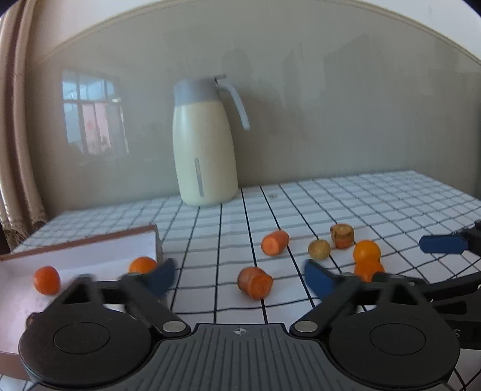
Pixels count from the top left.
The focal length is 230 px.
Question: The carrot stub @ <273, 244>, length end to end?
Answer: 38 millimeters.

Question: I'm curious how wide the carrot stub @ <273, 244> is.
Answer: 27 millimeters.

Question: Camera-wise, the small orange fruit @ <142, 265> or the carrot stub @ <273, 244>, which is closer?
Answer: The small orange fruit.

Question: Is the small brownish round fruit @ <319, 249> farther from the camera than the cream thermos jug, or is it the other way around?
Answer: The cream thermos jug.

